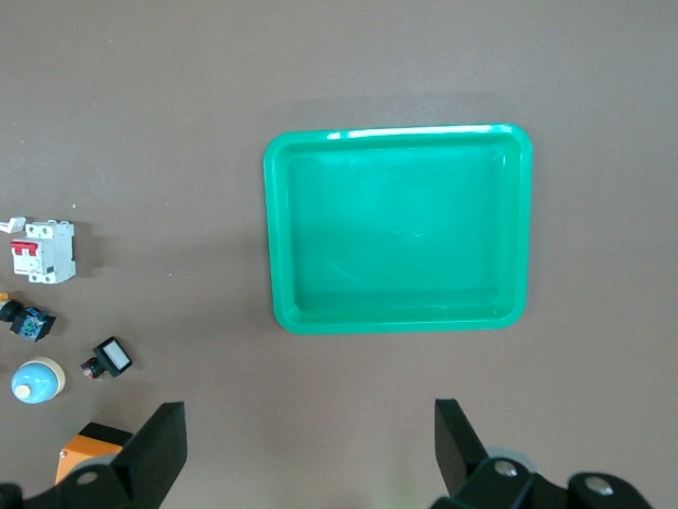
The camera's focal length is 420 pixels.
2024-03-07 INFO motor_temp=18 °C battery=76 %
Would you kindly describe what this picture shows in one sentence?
An empty green tray lies on a plain grey surface, with several small objects along the left side and black gripper fingers at the bottom edge.

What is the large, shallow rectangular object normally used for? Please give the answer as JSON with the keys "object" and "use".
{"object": "tray", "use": "holding or carrying items"}

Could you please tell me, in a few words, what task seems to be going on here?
Possibly sorting small objects into a tray

does the green tray @ [401, 232] exceed 10 inches in distance from the camera
Format: JSON
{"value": true}

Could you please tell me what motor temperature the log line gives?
18 °C

